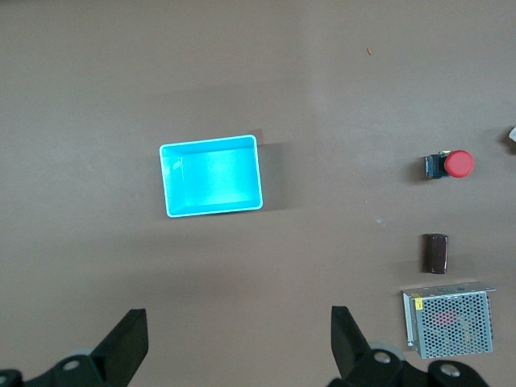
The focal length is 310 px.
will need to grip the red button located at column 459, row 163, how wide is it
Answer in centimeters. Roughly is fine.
Around 4 centimeters
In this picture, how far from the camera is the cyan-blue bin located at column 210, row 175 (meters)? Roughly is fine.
Around 0.53 meters
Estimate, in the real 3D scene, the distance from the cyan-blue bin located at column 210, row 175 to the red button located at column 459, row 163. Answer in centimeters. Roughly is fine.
Around 37 centimeters
